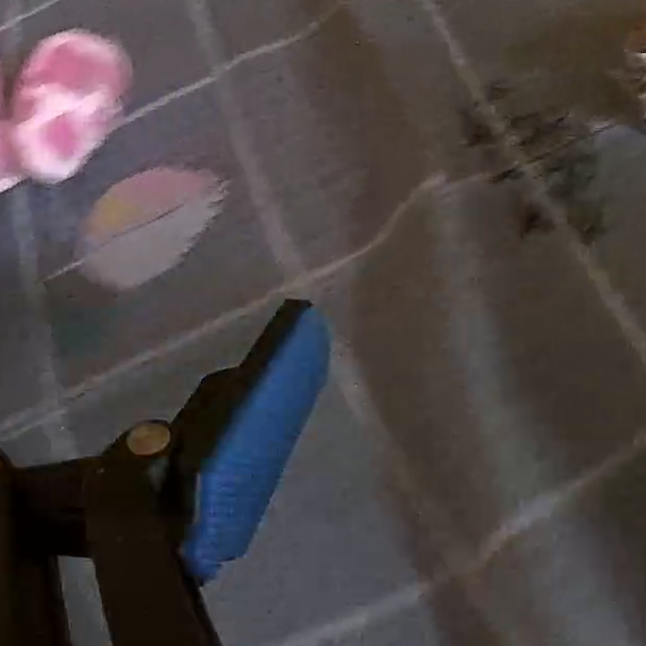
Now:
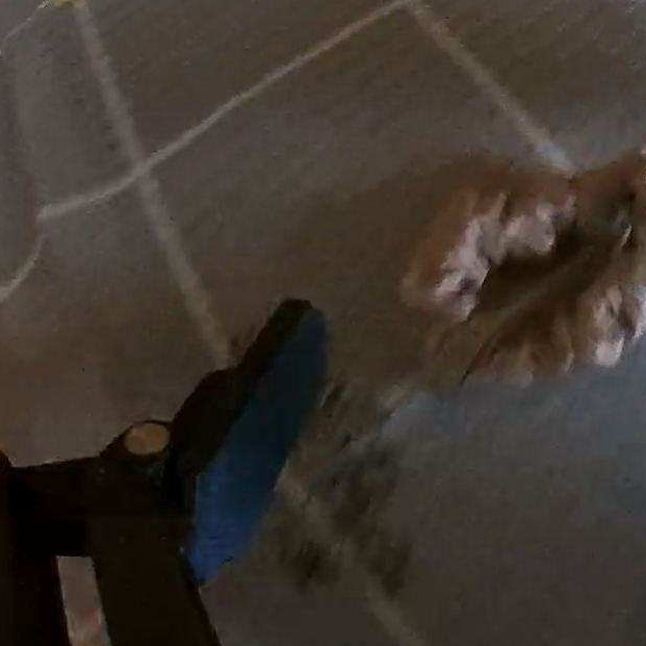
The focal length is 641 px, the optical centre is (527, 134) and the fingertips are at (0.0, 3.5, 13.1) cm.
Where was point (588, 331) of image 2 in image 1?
out of view
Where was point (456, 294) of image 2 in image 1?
out of view
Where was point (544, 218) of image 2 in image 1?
out of view
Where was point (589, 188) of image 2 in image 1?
out of view
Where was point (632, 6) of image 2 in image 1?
out of view
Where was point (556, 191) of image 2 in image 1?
out of view
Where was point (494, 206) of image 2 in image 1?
out of view
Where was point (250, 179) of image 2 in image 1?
[498, 3]
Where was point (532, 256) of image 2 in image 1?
out of view
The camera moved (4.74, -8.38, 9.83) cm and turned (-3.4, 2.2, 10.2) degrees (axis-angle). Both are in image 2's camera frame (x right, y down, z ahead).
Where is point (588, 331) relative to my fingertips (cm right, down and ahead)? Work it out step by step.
Same point in image 1: out of view, so can't triangulate
Depth by eye ≈ 13.9 cm
Right of the camera = (x - centre x) · depth / focal length = (588 - 527) · 13.9 / 641 = 1.3 cm
Down from the camera = (y - centre y) · depth / focal length = (331 - 134) · 13.9 / 641 = 4.3 cm
From the fingertips = (right, down, depth) - fingertips = (1.3, 4.3, 13.9) - (0.0, 3.5, 13.1) = (1.3, 0.8, 0.8) cm
Would the fingertips close on that exact spot? maybe
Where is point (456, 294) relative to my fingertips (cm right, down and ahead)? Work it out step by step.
Same point in image 1: out of view, so can't triangulate
Depth by eye ≈ 14.3 cm
Right of the camera = (x - centre x) · depth / focal length = (456 - 527) · 14.3 / 641 = -1.6 cm
Down from the camera = (y - centre y) · depth / focal length = (294 - 134) · 14.3 / 641 = 3.6 cm
From the fingertips = (right, down, depth) - fingertips = (-1.6, 3.6, 14.3) - (0.0, 3.5, 13.1) = (-1.6, 0.1, 1.2) cm
Would the fingertips close on that exact spot? maybe
